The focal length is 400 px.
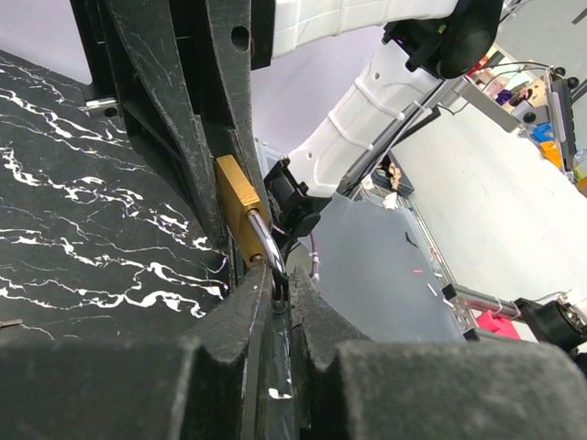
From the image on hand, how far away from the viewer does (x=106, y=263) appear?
0.442 metres

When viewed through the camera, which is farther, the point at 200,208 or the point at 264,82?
the point at 264,82

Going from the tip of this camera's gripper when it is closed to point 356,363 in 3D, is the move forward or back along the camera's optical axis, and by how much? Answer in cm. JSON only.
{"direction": "back", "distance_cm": 11.6}

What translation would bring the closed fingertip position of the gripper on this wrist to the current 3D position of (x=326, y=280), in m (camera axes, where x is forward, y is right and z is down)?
(0.503, 0.059, 0.079)

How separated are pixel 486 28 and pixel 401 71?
0.084 metres

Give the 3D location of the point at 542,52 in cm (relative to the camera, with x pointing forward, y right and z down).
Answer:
(277.0, 172.9, -116.2)

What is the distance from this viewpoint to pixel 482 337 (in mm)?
792

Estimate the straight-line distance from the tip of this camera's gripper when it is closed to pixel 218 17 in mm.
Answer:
98

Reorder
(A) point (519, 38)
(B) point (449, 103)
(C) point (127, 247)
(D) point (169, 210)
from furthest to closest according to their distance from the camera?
1. (A) point (519, 38)
2. (B) point (449, 103)
3. (D) point (169, 210)
4. (C) point (127, 247)

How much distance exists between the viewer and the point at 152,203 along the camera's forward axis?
54.3 cm

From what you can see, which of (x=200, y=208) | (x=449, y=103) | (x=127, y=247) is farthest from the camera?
(x=449, y=103)

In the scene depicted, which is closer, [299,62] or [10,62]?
[10,62]

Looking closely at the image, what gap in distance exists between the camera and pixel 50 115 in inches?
21.36

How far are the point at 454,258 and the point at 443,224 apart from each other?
0.276 m

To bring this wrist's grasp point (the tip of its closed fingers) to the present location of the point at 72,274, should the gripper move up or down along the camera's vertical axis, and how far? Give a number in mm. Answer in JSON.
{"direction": "down", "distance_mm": 38}

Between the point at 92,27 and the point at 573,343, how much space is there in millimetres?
1110

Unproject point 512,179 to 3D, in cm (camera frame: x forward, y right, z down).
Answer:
(249.9, 137.0, -25.5)

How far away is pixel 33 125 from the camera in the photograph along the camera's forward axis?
1.684ft

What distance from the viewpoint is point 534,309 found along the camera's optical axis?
96.1 centimetres

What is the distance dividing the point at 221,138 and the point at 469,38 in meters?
0.319

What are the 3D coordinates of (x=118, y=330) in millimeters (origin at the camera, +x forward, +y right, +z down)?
(400, -179, 113)

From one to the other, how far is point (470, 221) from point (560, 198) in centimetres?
53.0

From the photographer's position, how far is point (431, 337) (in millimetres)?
720

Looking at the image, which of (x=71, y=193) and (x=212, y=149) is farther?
(x=71, y=193)

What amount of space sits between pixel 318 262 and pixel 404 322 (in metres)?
0.191

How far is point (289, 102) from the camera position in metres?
0.772

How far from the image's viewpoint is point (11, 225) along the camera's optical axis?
0.406 meters
